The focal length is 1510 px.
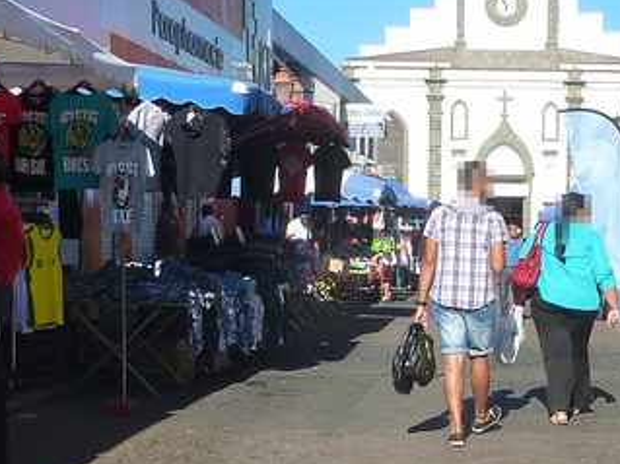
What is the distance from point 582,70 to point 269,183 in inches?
1920

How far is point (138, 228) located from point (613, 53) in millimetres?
55921

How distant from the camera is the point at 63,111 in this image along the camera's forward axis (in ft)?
36.8

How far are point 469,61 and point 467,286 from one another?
56.5 metres

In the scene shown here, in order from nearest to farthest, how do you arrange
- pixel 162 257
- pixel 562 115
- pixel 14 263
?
pixel 14 263
pixel 562 115
pixel 162 257

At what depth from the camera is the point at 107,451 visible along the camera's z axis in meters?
9.20

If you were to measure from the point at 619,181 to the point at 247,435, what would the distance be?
165 inches

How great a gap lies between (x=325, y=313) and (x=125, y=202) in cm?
1158

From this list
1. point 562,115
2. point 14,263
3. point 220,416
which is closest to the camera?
point 14,263

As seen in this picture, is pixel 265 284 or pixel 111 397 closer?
pixel 111 397

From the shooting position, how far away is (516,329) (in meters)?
12.5

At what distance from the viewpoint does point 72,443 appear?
956 centimetres

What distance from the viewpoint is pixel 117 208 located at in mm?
11688

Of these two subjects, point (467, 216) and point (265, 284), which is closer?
point (467, 216)

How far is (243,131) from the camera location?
49.5 feet

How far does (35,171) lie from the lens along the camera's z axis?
1138 centimetres

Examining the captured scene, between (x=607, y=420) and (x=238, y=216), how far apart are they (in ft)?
21.3

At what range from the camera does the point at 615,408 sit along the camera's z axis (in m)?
11.0

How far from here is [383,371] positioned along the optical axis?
552 inches

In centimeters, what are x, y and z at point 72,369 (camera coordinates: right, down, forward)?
(-194, 114, 1276)

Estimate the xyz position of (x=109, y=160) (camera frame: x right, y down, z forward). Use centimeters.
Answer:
(-145, -53, 1130)

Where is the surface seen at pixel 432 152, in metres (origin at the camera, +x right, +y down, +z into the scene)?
(5.04, -3.29, 61.97)

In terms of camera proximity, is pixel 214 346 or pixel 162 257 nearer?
pixel 214 346
